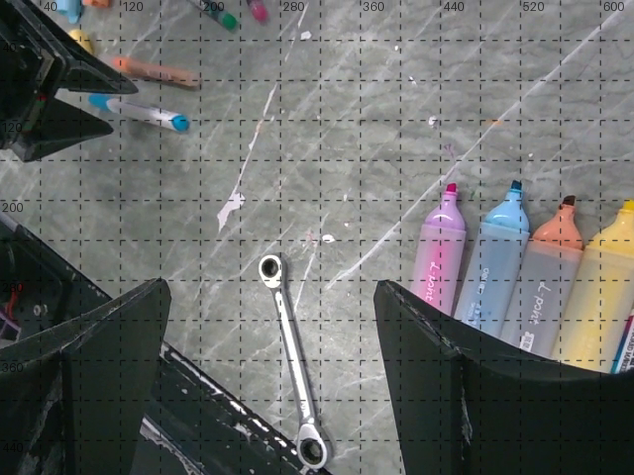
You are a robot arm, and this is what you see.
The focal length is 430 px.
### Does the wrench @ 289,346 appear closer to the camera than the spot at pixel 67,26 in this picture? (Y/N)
Y.

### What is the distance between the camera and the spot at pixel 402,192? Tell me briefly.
Close to 26.1 centimeters.

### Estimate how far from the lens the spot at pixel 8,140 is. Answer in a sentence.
I'd estimate 27.5 centimeters.

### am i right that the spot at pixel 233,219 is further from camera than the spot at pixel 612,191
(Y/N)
Y.

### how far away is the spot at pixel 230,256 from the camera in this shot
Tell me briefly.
Estimated at 31.5 centimeters.

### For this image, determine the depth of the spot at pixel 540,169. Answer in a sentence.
I'd estimate 23.0 centimeters.

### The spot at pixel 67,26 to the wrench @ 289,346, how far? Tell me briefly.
roughly 39.8 centimeters

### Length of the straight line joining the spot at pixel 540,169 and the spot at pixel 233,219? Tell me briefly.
Straight line: 19.9 centimeters.

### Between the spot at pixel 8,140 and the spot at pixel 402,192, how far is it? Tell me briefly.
26.3 centimeters or so.

